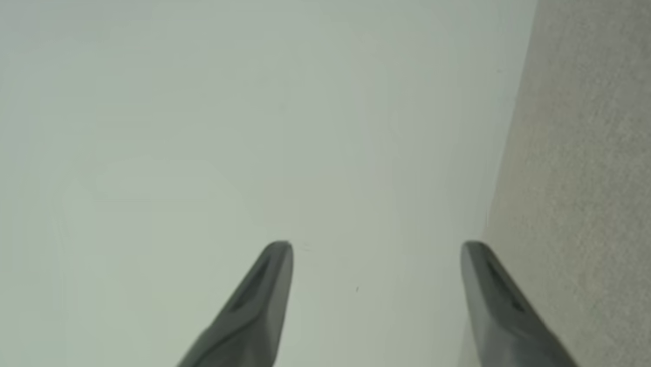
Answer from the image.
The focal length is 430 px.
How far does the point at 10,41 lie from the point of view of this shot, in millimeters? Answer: 645 mm
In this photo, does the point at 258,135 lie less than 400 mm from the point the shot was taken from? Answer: Nope
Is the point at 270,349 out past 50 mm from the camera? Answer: Yep
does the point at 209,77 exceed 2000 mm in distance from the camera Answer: Nope
